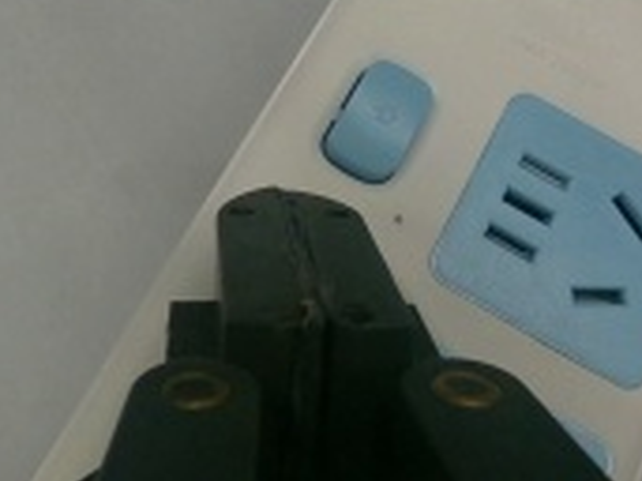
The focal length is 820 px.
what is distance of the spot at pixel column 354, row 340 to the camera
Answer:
Estimated at 7.5 cm.
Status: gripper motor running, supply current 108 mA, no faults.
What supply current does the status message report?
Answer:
108 mA
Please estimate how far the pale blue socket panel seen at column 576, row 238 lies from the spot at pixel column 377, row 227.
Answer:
~2.9 cm
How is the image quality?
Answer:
Dim and somewhat blurry
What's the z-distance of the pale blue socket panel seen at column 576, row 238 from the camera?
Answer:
It's about 12.3 cm away.
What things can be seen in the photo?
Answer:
A white power strip with blue sockets and a blue switch, and a dark gripper
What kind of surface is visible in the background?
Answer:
A plain, smooth grey surface is visible in the background.
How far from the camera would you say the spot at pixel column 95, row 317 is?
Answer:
The depth is 13.5 cm.
